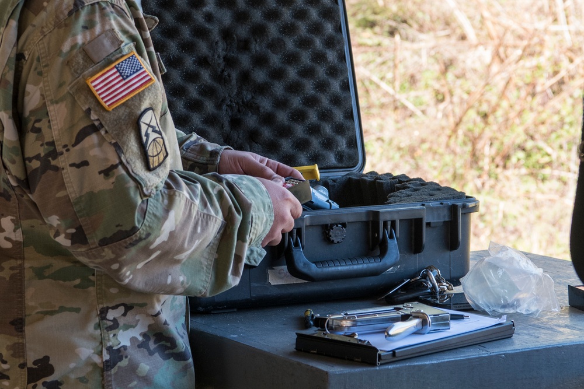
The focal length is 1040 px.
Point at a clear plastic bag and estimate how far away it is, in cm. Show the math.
Position in the image: (509, 284)
Opposite edges: (466, 274), (557, 298)
Apparent size = sqrt((557 - 466)^2 + (298 - 274)^2) = 94 px
Physical size: about 14.9 cm
Depth = focal length * physical size / apparent size = 1040 * 14.9 / 94 = 164.9 cm
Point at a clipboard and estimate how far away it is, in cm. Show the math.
Position in the image: (395, 355)
Opposite edges: (298, 350), (512, 334)
Apparent size = sqrt((512 - 298)^2 + (350 - 334)^2) = 215 px
Physical size: about 28.8 cm
Depth = focal length * physical size / apparent size = 1040 * 28.8 / 215 = 139.3 cm
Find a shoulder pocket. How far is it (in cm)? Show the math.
Position in the image: (127, 112)
Opposite edges: (104, 58), (157, 188)
Apparent size = sqrt((157 - 104)^2 + (188 - 58)^2) = 140 px
Physical size: about 17.5 cm
Depth = focal length * physical size / apparent size = 1040 * 17.5 / 140 = 130.0 cm
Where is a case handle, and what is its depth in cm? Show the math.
Position in the image: (343, 263)
Opposite edges: (287, 266), (398, 256)
Apparent size = sqrt((398 - 287)^2 + (266 - 256)^2) = 111 px
Physical size: about 17.8 cm
Depth = focal length * physical size / apparent size = 1040 * 17.8 / 111 = 166.8 cm
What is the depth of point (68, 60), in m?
1.274
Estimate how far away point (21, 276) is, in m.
1.369
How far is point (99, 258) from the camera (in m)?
1.294
